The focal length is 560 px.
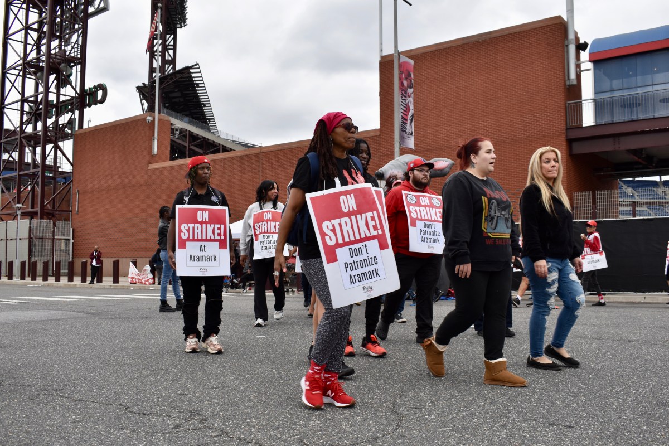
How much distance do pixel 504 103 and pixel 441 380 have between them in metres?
20.6

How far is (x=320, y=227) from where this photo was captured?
11.1 feet

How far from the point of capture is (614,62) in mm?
21984

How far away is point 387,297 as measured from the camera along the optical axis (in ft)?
18.0

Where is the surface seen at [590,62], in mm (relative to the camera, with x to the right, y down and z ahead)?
(10309, -6473, 22359)

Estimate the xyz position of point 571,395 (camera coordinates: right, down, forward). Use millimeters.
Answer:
(1545, 1124, 3619)

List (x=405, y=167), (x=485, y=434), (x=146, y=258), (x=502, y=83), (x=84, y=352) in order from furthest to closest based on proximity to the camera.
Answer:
(x=146, y=258)
(x=502, y=83)
(x=405, y=167)
(x=84, y=352)
(x=485, y=434)

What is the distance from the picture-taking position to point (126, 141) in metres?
36.3

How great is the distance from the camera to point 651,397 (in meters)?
3.56

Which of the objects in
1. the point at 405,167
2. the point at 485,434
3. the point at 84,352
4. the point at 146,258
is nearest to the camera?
the point at 485,434

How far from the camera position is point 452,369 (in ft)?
14.7

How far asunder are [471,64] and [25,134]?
29631mm

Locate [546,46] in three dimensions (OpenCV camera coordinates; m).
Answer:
(8.38, -6.97, 21.94)

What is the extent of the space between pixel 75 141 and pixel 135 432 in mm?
40442

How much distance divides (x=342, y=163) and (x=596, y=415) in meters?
2.16

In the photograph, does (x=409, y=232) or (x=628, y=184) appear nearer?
(x=409, y=232)

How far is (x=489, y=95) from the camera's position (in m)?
23.2

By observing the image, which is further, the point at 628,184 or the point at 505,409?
the point at 628,184

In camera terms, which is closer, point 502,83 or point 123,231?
point 502,83

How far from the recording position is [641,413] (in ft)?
10.5

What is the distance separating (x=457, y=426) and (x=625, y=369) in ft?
7.21

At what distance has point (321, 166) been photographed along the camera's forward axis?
3.57 metres

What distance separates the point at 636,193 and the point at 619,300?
42.2 feet
